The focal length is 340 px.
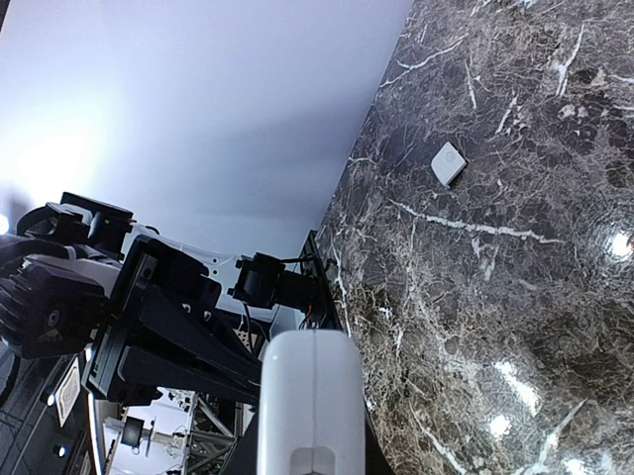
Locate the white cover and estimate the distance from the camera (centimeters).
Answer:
[449, 163], 31.8 centimeters

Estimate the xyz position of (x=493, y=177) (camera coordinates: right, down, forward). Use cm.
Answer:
(15.6, -5.1, 25.3)

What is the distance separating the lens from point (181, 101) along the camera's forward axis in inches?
24.86

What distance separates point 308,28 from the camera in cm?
59.4

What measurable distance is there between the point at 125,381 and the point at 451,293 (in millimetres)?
249

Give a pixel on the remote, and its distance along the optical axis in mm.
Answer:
(309, 406), 46 mm

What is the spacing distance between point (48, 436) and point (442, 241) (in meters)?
5.499

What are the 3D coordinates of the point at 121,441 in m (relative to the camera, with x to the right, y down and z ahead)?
(-1.865, 2.038, 2.624)

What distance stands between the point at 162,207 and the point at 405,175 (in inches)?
21.80

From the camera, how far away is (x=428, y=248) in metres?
0.321

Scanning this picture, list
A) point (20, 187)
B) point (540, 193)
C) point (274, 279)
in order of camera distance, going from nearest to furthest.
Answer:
1. point (540, 193)
2. point (274, 279)
3. point (20, 187)

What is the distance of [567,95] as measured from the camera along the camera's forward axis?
18.5 centimetres

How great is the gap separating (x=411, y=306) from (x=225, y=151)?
0.523 m

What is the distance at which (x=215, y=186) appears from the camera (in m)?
0.719

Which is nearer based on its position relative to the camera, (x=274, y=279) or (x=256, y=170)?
(x=274, y=279)

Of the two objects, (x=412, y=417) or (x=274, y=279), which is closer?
(x=412, y=417)

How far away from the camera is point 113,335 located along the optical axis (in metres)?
0.155

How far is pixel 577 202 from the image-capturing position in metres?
0.167

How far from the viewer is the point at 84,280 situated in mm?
126
